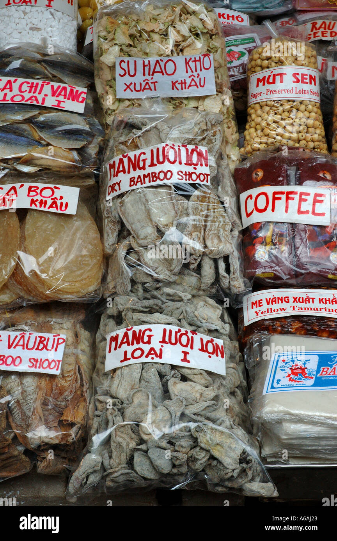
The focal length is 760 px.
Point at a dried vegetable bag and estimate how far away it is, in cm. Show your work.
Location: (168, 399)
Edge pixels: (154, 294), (181, 485)
Size in pixels = √((181 - 154)² + (485 - 294)²) = 193 px
Actual size ≈ 28.0 cm
Depth = focal length · actual size / size in pixels = 760 · 28.0 / 193 = 110.3 cm
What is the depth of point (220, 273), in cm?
120.2
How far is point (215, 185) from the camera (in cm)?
126.1
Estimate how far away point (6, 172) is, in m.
1.246
